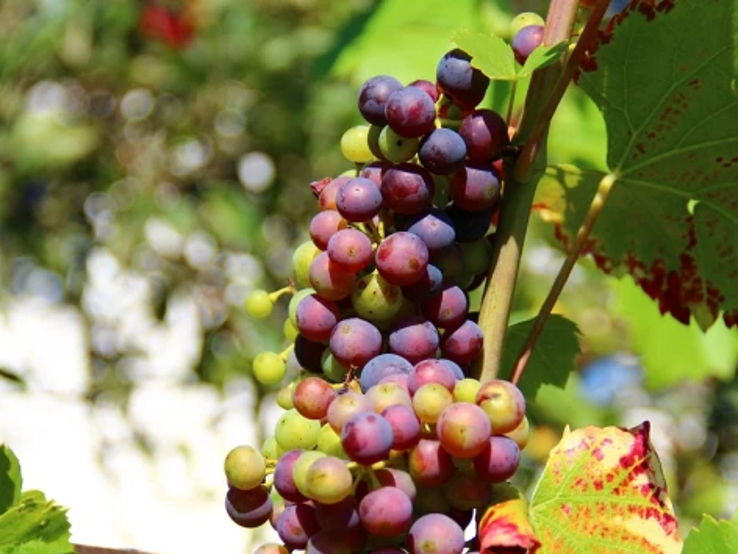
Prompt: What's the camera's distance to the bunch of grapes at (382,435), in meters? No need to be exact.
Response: 0.44 meters

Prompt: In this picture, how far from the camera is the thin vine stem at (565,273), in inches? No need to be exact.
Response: 20 inches

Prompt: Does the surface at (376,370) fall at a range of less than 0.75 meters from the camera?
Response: yep

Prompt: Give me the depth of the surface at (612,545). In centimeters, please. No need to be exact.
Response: 46 centimeters

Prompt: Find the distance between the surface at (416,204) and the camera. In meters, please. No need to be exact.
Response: 0.47 meters

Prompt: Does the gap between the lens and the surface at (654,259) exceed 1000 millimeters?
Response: nope

